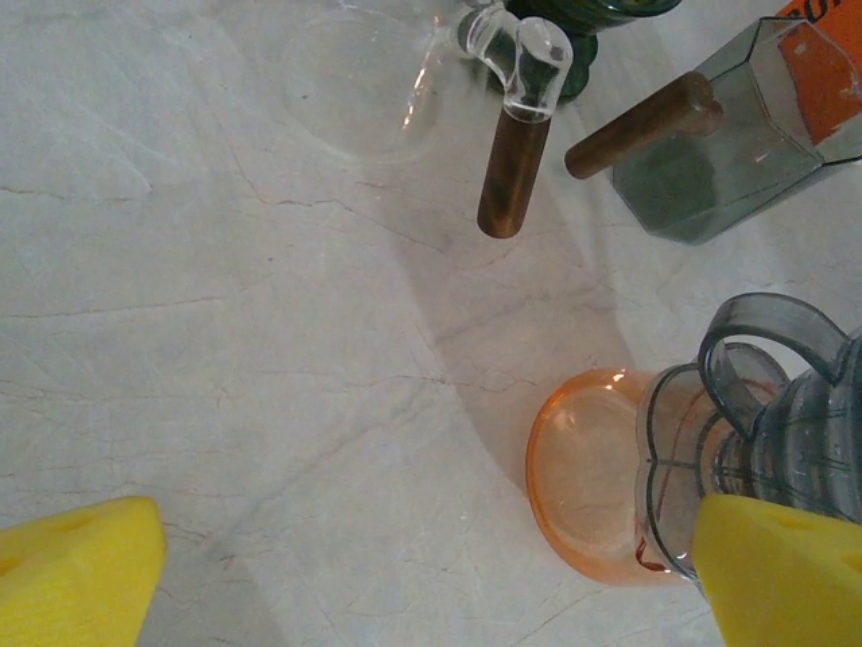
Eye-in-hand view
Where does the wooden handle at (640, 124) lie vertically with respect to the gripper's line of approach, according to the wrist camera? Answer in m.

Jog 0.049 metres up.

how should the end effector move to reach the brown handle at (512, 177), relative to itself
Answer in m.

Roughly 0.037 metres to the right, 0.031 metres up and 0.158 metres forward.

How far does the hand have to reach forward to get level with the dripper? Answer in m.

I'd say 0.044 metres.

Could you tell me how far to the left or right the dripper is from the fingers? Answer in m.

From here, 0.093 metres to the right.

